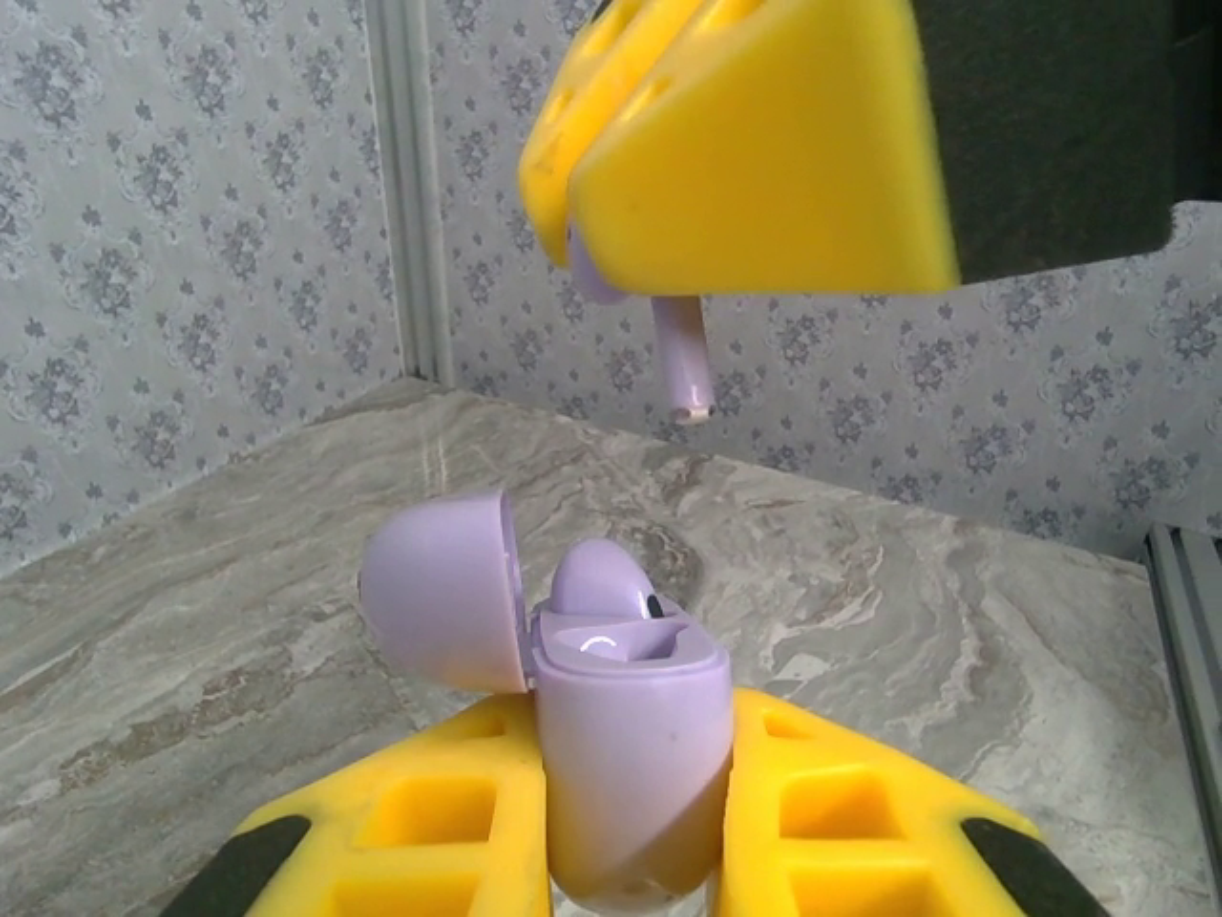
<question>Quick one: depth of the lilac charging case at (x=625, y=673)?</question>
<answer>7 centimetres</answer>
<question>What gripper opening do I need for the earbud at (x=600, y=581)?</question>
<answer>1 centimetre</answer>
<question>Along the viewing direction, how far away is the earbud at (x=600, y=581)?</question>
<answer>8 centimetres</answer>
<question>Need depth of the lid at (x=443, y=610) from the camera.</question>
<answer>7 centimetres</answer>
<question>Please give distance of the earbud at (x=600, y=581) from the lid at (x=443, y=610).</question>
<answer>2 centimetres</answer>
